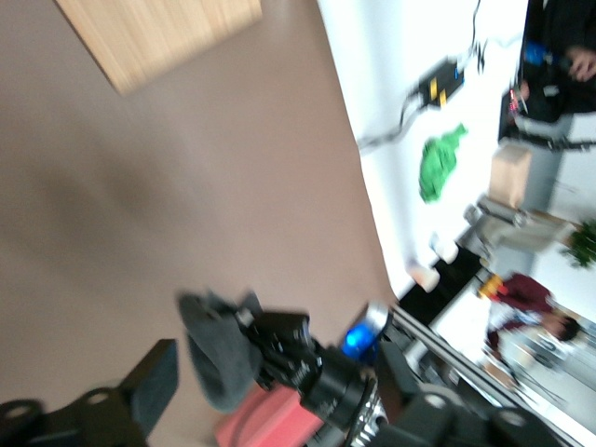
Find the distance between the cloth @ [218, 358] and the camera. 31.7 centimetres.
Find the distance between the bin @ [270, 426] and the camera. 87.0 centimetres.
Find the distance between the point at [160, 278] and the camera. 62.8 centimetres.
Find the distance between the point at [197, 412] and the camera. 84.7 centimetres.
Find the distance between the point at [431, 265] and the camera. 144.9 centimetres.
